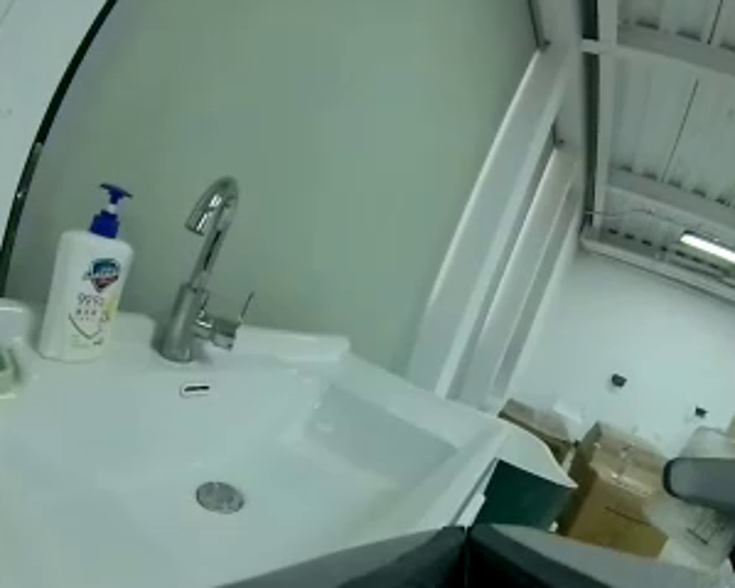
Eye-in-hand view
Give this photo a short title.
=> Washbasin with pump bottle
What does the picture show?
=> A tilted view of a white sink with a tap and a blue-topped pump bottle, with cardboard boxes in the background.
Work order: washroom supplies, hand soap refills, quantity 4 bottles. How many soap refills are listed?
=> The work order lists 4 bottles of hand soap refills.
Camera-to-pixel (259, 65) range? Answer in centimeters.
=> 72.0
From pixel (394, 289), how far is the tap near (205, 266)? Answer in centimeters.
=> 97.3
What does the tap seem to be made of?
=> It seems to be made of shiny, chrome-like metal.
